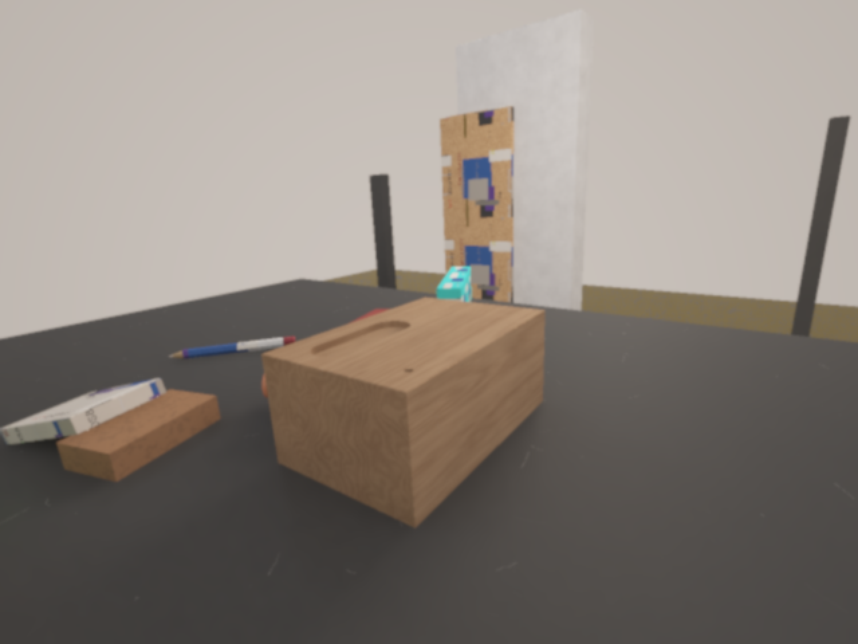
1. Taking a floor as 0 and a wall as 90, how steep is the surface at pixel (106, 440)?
About 0°.
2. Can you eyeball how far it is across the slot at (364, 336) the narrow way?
About 2.7 centimetres.
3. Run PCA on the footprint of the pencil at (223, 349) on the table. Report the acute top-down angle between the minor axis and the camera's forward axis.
About 16°.
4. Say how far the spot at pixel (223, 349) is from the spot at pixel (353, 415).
About 32.3 centimetres.
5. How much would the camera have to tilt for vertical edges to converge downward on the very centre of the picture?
About 74°.
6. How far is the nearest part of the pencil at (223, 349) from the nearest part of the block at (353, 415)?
About 18.3 centimetres.
